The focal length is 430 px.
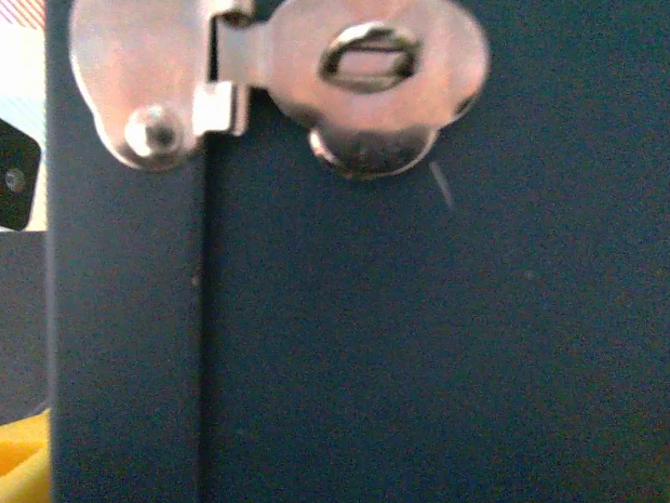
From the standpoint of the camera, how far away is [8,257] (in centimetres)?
10.9

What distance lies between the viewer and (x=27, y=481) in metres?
0.060

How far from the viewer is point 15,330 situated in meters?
0.106

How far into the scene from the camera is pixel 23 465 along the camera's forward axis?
0.062 metres

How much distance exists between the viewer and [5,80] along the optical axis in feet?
1.593

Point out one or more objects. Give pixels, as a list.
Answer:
- metal latch [367,78]

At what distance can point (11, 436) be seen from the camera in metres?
0.071

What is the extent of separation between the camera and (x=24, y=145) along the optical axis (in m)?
0.175

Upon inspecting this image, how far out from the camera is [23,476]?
6.0cm
